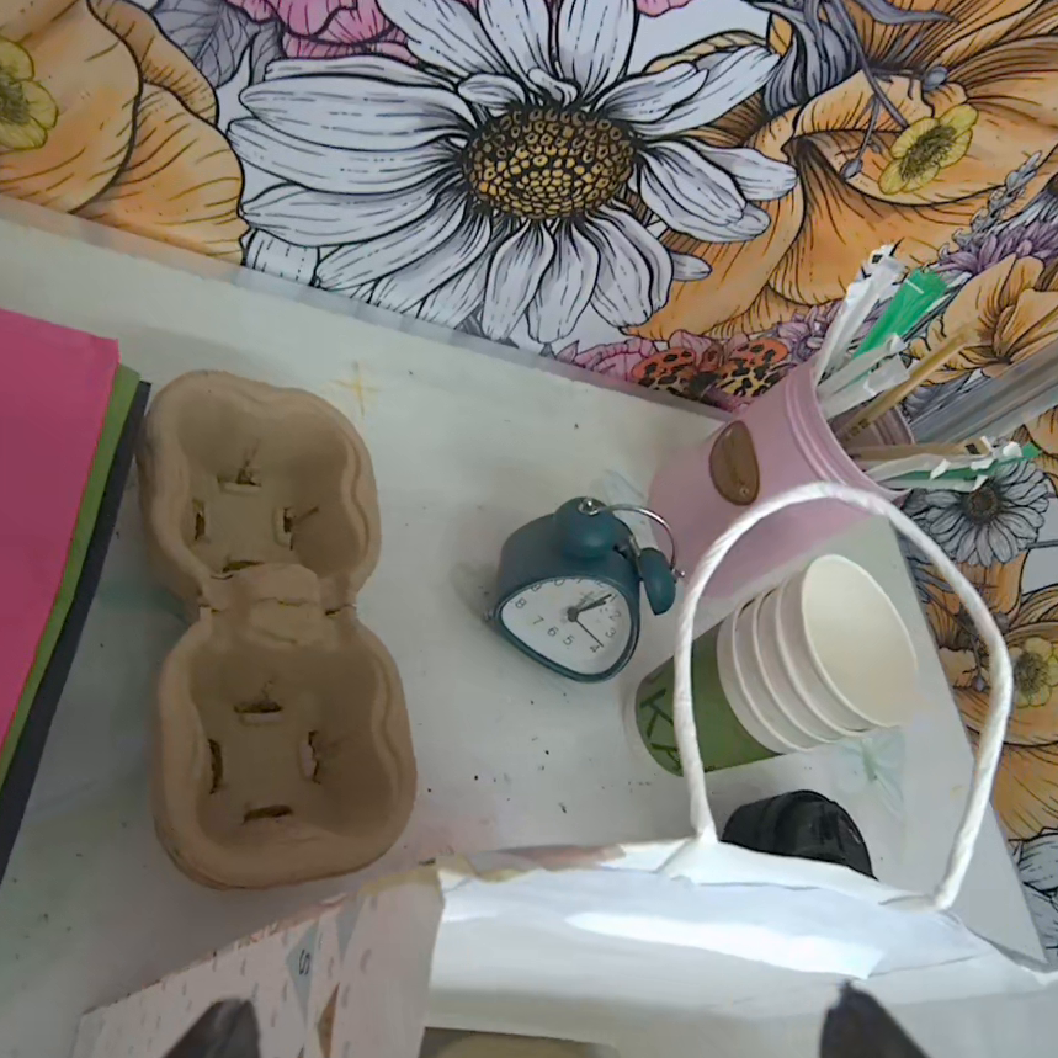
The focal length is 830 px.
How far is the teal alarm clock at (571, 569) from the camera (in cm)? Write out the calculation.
Real size ≈ 8.3 cm
Opposite edges: (520, 528), (639, 622)
Apparent size = √((639 - 520)² + (622 - 528)²) = 152 px
Distance from the camera = focal length × real size / apparent size = 830 × 8.3 / 152 = 45.3 cm
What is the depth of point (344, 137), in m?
0.457
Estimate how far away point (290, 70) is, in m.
0.418
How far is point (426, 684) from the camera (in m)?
0.456
